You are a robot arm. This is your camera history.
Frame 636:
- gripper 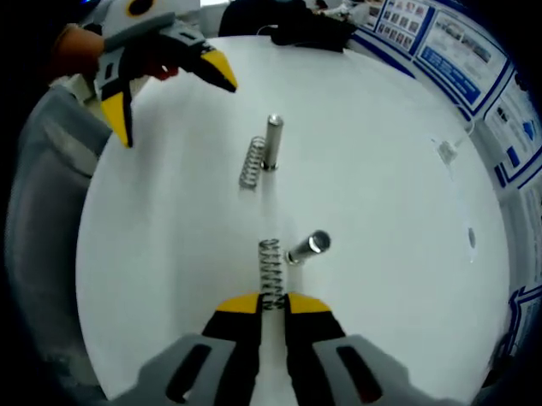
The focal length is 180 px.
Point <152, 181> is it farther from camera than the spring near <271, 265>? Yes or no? Yes.
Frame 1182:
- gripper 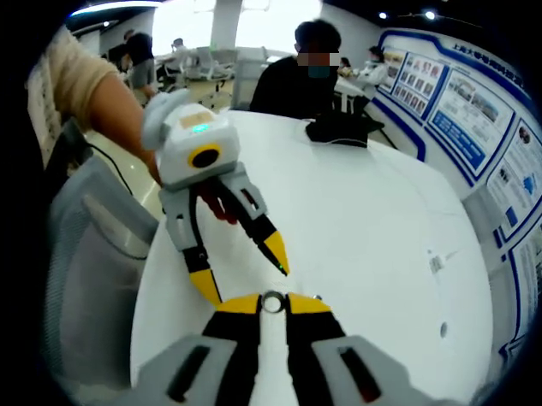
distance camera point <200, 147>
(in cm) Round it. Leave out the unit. 12
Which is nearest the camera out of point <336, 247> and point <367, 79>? point <336, 247>
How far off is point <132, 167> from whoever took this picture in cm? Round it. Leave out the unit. 137
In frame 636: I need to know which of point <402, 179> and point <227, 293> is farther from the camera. point <402, 179>
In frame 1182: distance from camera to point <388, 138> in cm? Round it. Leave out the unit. 258
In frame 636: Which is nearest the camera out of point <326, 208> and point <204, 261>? point <204, 261>
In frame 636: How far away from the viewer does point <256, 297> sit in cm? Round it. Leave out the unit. 10
